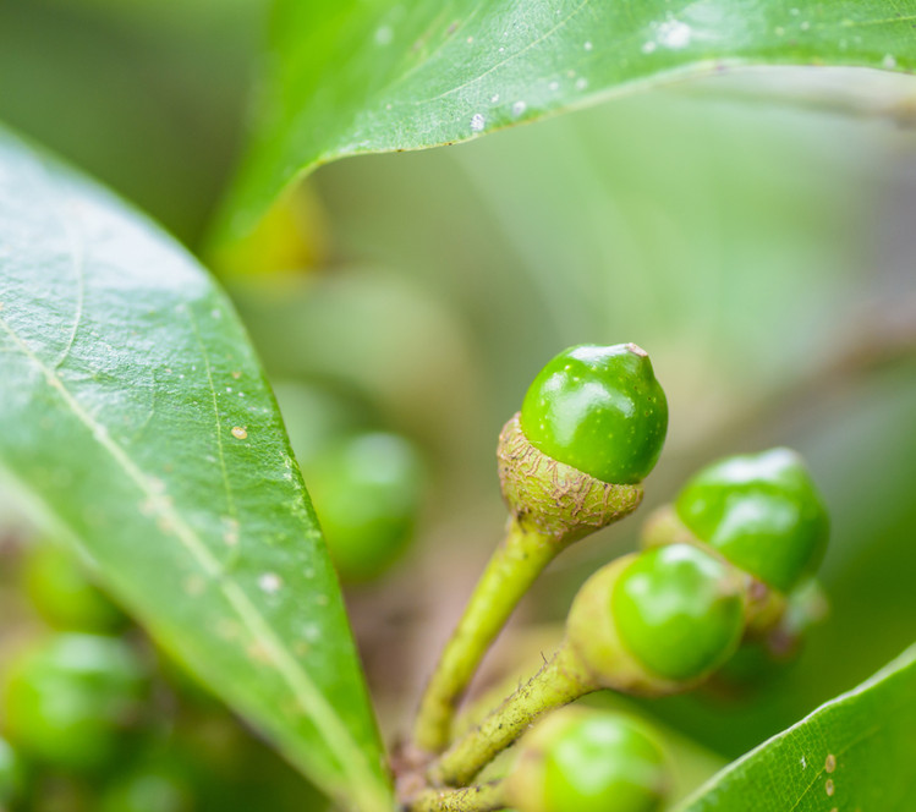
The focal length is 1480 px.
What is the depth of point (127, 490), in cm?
8.4
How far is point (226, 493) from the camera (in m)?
0.087
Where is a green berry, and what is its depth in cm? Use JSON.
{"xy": [758, 515], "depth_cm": 9.7}
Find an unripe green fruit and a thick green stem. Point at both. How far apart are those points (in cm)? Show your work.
Unripe green fruit: pixel (658, 620), depth ≈ 8.5 cm
Thick green stem: pixel (480, 629), depth ≈ 9.1 cm
Gap across the image ≈ 1.0 cm
Depth gap = 9.1 - 8.5 = 0.6 cm
Distance = √(gap across the image² + depth gap²) = √(1.0² + 0.6²) = 1.2 cm
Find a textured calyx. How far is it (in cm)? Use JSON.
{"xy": [557, 490], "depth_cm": 8.6}
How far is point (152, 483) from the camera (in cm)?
8.5
